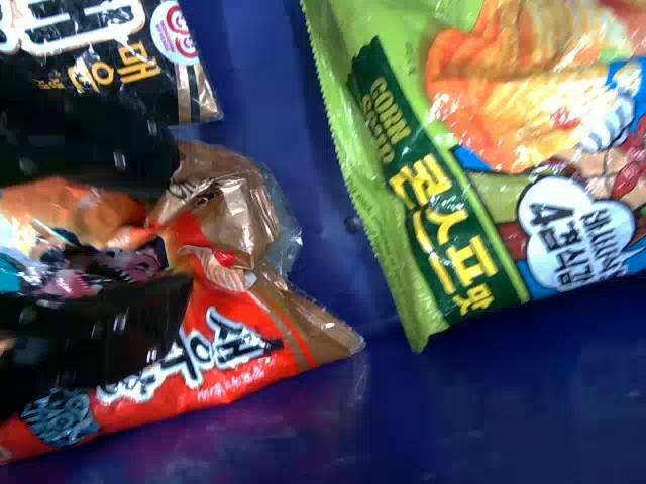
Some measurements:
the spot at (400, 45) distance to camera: 0.147m
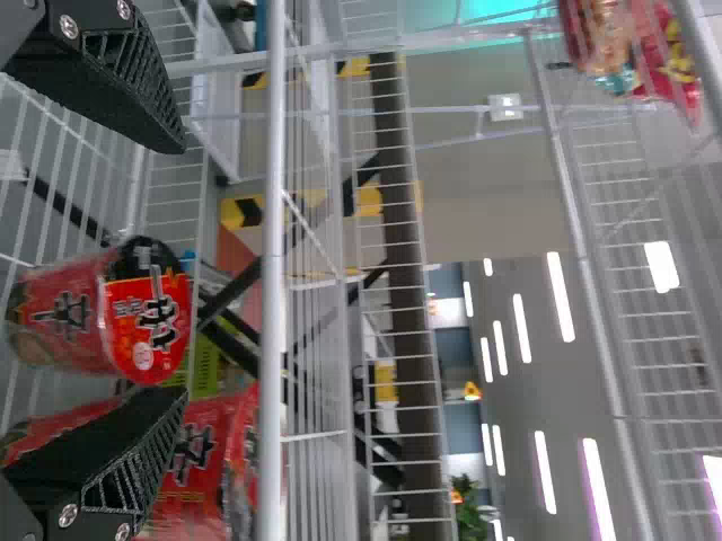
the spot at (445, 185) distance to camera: 1.644m
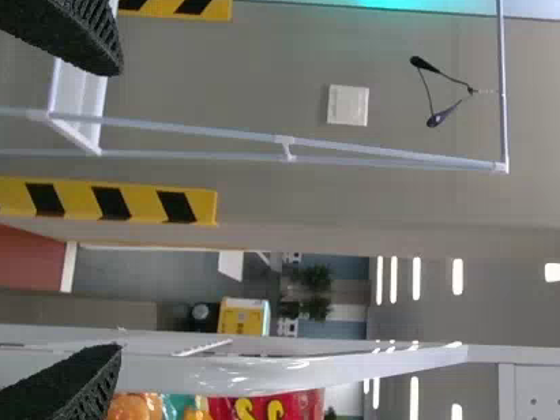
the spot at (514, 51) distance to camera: 1.586m
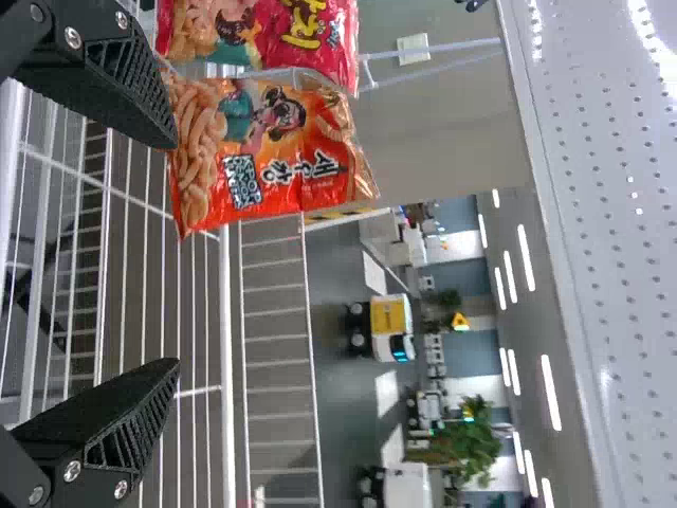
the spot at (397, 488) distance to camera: 4.163m
